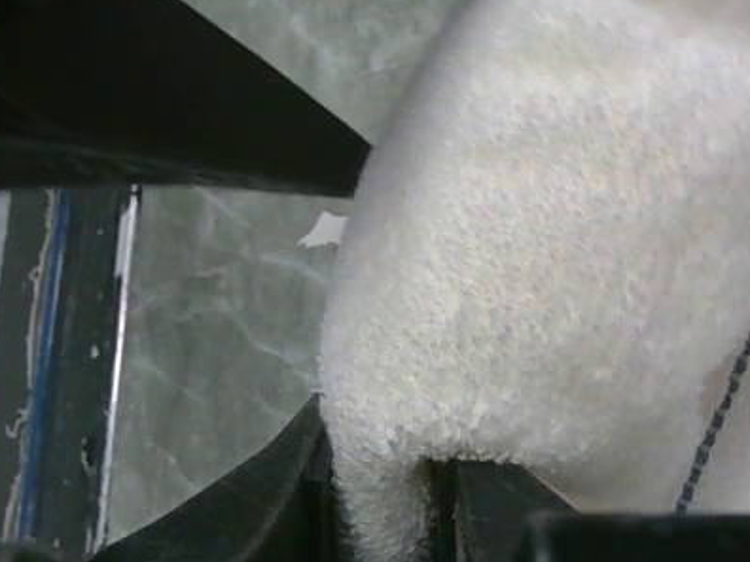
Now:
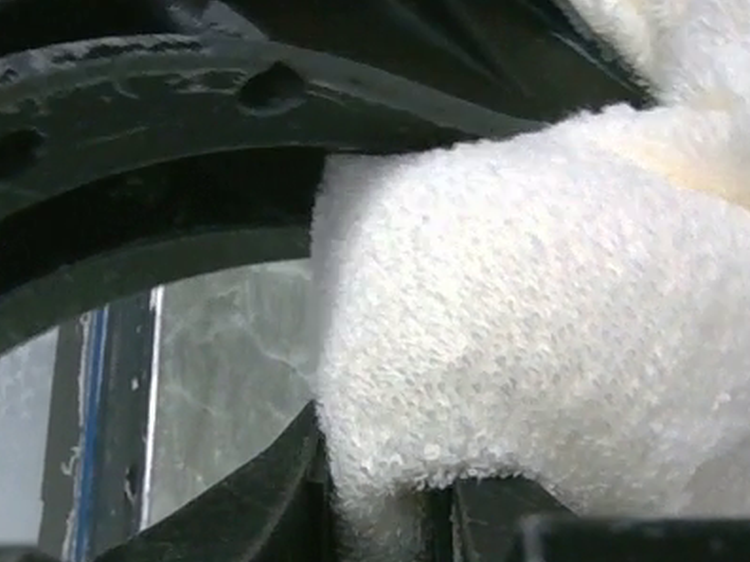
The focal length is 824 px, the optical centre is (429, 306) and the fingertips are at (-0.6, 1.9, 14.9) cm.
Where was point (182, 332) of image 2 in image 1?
[154, 306]
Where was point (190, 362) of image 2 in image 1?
[163, 339]
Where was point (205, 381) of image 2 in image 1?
[181, 362]
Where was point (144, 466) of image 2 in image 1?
[105, 439]
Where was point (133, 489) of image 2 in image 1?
[91, 461]
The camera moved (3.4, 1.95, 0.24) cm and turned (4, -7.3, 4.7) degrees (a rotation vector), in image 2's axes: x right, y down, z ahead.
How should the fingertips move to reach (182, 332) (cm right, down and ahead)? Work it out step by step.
In image 1: (154, 306)
Lens distortion: small
Without the rotation = (154, 306) rotated by (-4, 7.3, -4.7) degrees = (269, 380)
Shift in x = 269 − 182 = 87 px
Pixels from centre = 269 − 429 = -160 px
Depth = (focal length × move right − pixels from centre × move ahead) / shift = (824 × 3.4 − (-160) × 0.24) / 87 = (2801.6 − (-38.4)) / 87 = 2840 / 87 = 32.6 cm
Right of the camera = (x − centre x) × depth / focal length = (182 − 429) × 32.6 / 824 = -9.8 cm
Down from the camera = (y − centre y) × depth / focal length = (332 − 306) × 32.6 / 824 = 1.0 cm
Offset = (right, down, depth) − fingertips = (-9.8, 1.0, 32.6) − (-0.6, 1.9, 14.9) = (-9.2, -0.9, 17.7) cm
Is that point where the fingertips would close? no
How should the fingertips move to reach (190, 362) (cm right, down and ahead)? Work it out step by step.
In image 1: (163, 339)
Lens distortion: small
Without the rotation = (163, 339) rotated by (-4, 7.3, -4.7) degrees = (279, 412)
Shift in x = 279 − 190 = 89 px
Pixels from centre = 279 − 429 = -150 px
Depth = (focal length × move right − pixels from centre × move ahead) / shift = (824 × 3.4 − (-150) × 0.24) / 89 = (2801.6 − (-36)) / 89 = 2837.6 / 89 = 31.9 cm
Right of the camera = (x − centre x) × depth / focal length = (190 − 429) × 31.9 / 824 = -9.3 cm
Down from the camera = (y − centre y) × depth / focal length = (362 − 306) × 31.9 / 824 = 2.2 cm
Offset = (right, down, depth) − fingertips = (-9.3, 2.2, 31.9) − (-0.6, 1.9, 14.9) = (-8.7, 0.3, 17.0) cm
Is that point where the fingertips would close? no
